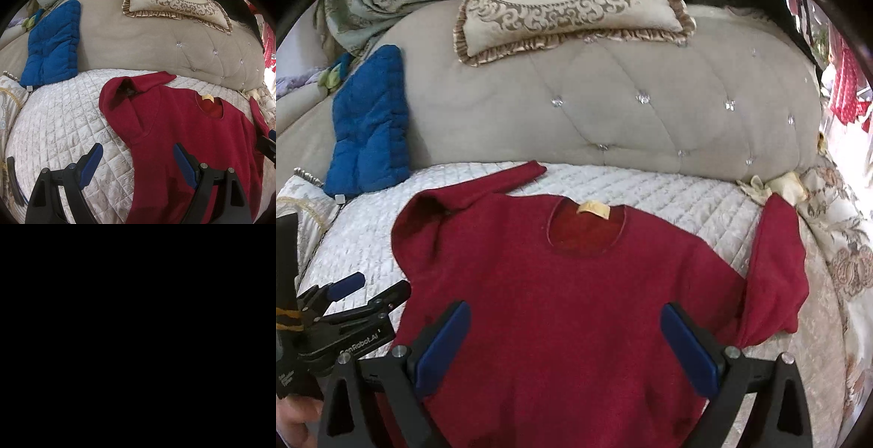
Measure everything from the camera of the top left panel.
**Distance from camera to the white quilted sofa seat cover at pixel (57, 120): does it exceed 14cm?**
yes

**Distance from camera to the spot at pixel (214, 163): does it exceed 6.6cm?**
yes

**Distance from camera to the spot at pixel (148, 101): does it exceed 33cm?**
no

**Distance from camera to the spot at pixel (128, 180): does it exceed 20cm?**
no

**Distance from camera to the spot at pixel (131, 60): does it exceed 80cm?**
no

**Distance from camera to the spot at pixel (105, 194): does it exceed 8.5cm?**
yes

